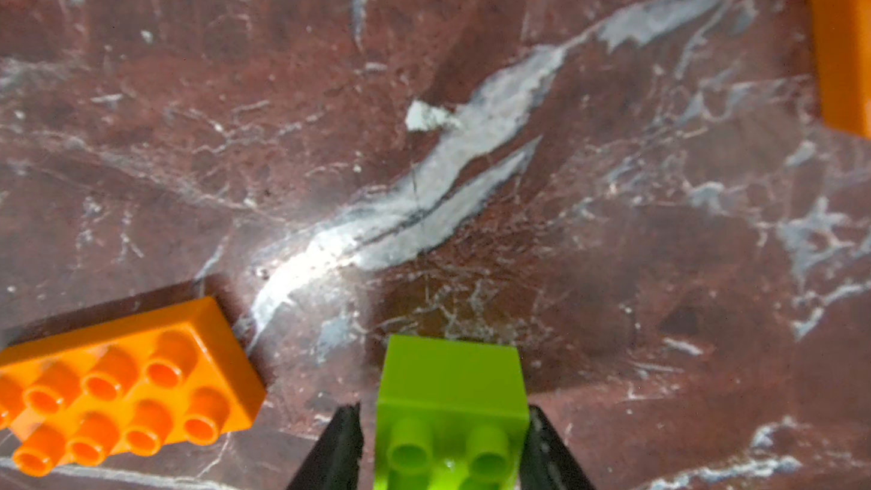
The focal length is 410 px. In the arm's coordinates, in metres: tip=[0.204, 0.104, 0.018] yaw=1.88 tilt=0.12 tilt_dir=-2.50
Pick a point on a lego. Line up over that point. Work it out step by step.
Lego: pixel (140, 382)
Where the gripper would land: (439, 425)
Gap right in the image ≈ -0.070 m
Gap up in the image ≈ 0.008 m
Image right, in the arm's axes = (cos(yaw), sin(yaw)) = (cos(1.88), sin(1.88)) = (-0.304, 0.953)
Image up, in the arm's axes = (-sin(yaw), cos(yaw)) = (-0.953, -0.304)
Move = gap right × image right + gap up × image up = -0.070 × (-0.304, 0.953) + 0.008 × (-0.953, -0.304) = (0.014, -0.069) m
New position = tip + move = (0.204, 0.104) + (0.014, -0.069) = (0.218, 0.035) m
Distance to move = √(0.014² + (-0.069)²) = 0.070 m
Lined up to begin with (within 0.02 m)? 0.070 ≥ 0.02, so no
